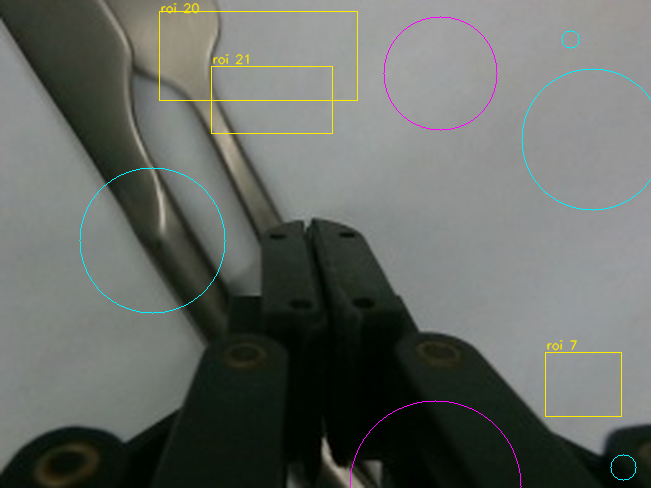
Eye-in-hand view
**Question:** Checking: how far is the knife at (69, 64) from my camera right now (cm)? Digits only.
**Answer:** 10.6

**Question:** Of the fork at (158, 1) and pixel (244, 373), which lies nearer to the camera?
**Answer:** pixel (244, 373)

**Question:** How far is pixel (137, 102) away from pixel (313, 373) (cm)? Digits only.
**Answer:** 6.9

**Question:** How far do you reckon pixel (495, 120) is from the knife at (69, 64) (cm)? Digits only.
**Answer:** 9.4

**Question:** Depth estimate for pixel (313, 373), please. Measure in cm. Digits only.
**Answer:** 7.5

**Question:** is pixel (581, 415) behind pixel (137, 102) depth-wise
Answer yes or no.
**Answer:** yes

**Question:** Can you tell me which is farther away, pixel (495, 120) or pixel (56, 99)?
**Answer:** pixel (495, 120)

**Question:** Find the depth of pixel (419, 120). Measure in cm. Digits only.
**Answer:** 12.6

